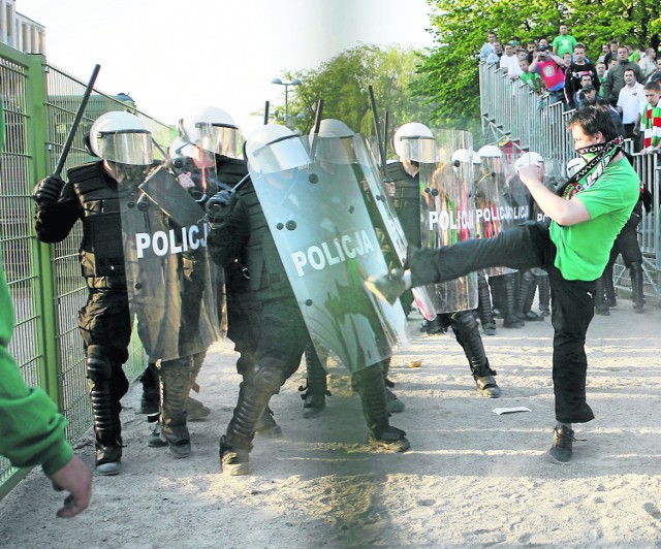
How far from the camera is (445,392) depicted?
5773 millimetres

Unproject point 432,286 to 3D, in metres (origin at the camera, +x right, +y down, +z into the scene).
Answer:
(0.63, 0.07, 5.38)

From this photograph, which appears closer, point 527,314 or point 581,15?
point 527,314

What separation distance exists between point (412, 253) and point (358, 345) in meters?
1.36

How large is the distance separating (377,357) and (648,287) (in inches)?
319

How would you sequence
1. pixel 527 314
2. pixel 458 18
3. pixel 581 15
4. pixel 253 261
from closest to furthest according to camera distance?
pixel 253 261, pixel 458 18, pixel 527 314, pixel 581 15

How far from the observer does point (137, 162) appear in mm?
4109

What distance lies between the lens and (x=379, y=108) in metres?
0.97

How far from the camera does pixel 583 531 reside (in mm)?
3238

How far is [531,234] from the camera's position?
4098 millimetres

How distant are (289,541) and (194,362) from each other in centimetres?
158

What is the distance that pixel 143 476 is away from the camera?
13.5 feet

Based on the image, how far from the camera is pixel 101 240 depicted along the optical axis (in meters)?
4.10

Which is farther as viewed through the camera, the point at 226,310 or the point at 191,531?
the point at 226,310

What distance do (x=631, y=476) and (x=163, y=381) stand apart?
7.61ft

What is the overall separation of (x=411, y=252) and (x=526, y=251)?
542mm

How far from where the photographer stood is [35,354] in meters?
4.27

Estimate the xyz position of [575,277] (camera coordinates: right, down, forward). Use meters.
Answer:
(1.13, 0.01, 3.98)

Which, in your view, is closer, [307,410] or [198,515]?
[198,515]

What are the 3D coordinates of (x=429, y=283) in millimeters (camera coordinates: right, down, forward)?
(429, 38, 3750)

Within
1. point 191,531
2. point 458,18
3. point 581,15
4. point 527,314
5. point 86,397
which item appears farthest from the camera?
point 581,15

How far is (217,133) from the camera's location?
4570mm

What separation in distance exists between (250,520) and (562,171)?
389 inches
